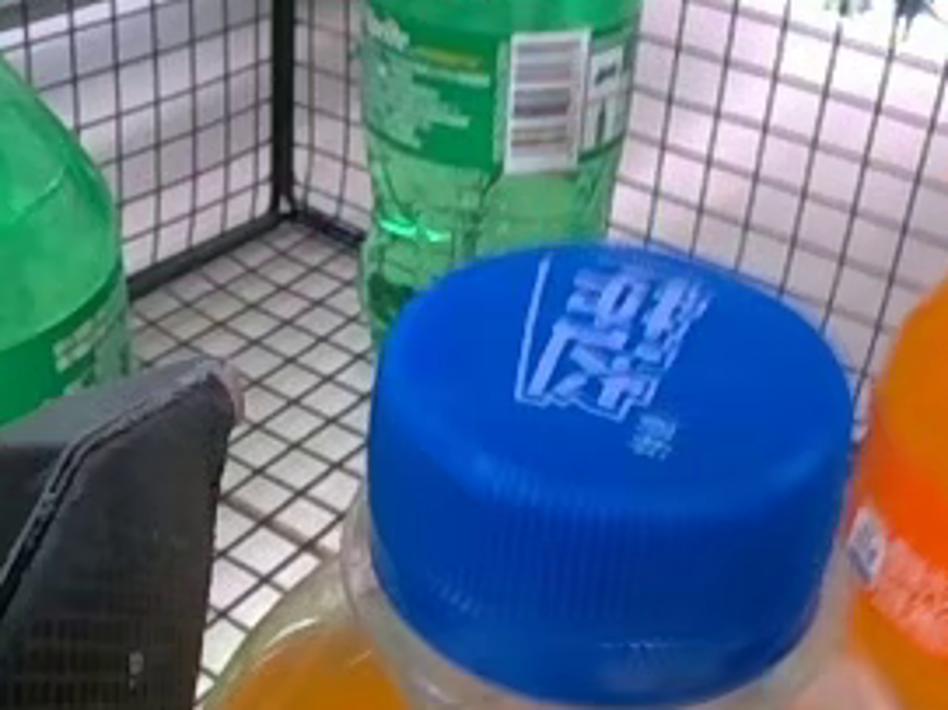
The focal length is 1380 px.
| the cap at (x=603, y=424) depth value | 7.8 centimeters |
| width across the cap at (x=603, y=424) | 2.8 centimeters |
